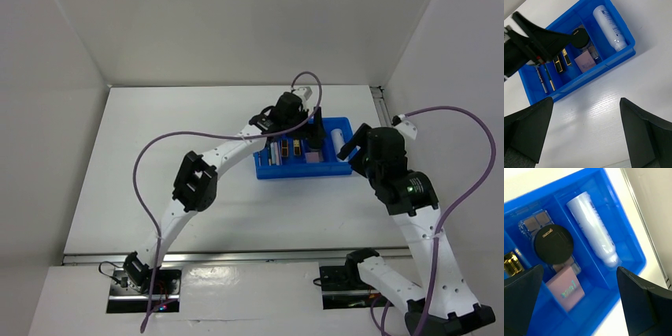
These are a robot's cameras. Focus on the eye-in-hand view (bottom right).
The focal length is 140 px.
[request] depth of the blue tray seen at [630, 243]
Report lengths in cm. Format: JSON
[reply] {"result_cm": 25.8}
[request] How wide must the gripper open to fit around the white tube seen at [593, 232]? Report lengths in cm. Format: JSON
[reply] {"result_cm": 4.1}
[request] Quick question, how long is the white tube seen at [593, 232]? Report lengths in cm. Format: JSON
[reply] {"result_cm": 15.2}
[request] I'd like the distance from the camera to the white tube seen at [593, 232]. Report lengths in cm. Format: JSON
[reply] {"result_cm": 25.4}
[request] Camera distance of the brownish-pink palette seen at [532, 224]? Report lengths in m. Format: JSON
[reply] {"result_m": 0.214}
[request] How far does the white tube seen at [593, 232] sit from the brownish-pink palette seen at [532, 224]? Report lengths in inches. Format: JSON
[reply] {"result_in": 4.2}
